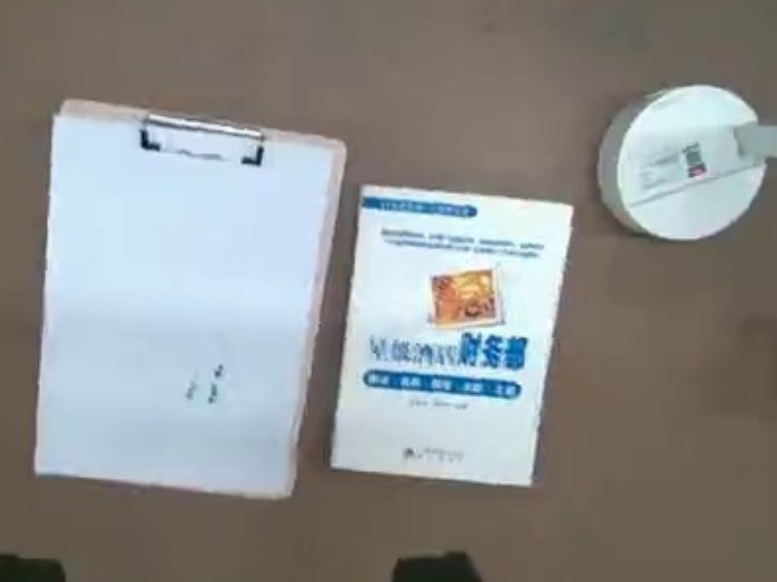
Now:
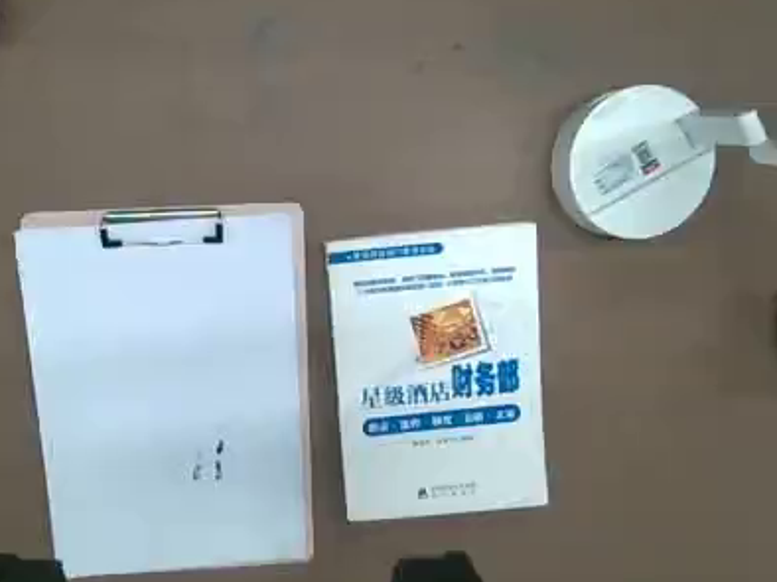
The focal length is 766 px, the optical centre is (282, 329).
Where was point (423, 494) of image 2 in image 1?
[409, 453]
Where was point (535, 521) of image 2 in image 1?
[515, 500]
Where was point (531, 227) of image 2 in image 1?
[567, 209]
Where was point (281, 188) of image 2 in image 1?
[325, 124]
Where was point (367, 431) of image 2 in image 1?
[367, 381]
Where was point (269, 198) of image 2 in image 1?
[314, 131]
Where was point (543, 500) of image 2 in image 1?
[526, 480]
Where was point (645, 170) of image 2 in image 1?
[692, 173]
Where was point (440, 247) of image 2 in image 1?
[474, 211]
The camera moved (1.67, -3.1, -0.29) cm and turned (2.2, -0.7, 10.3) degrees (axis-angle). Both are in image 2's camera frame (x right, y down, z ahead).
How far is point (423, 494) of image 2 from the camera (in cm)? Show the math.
Same point in image 1: (409, 453)
Lens distortion: small
Without the rotation = (409, 453) rotated by (-2.2, 0.7, -10.3) degrees = (442, 458)
Parallax in y = 458 - 494 = -36 px
Pixels from centre = 458 - 329 = 129 px
Depth = (focal length × move down - pixels from centre × move ahead) / parallax = (766 × (-3.1) - 129 × (-0.29)) / (-36) = (-2374.6 - (-37.41)) / (-36) = -2337.19 / (-36) = 64.9 cm
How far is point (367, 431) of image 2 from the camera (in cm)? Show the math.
Same point in image 1: (367, 381)
Lens distortion: small
Without the rotation = (367, 381) rotated by (-2.2, 0.7, -10.3) degrees = (387, 394)
Parallax in y = 394 - 431 = -37 px
Pixels from centre = 394 - 329 = 65 px
Depth = (focal length × move down - pixels from centre × move ahead) / parallax = (766 × (-3.1) - 65 × (-0.29)) / (-37) = (-2374.6 - (-18.85)) / (-37) = -2355.75 / (-37) = 63.7 cm
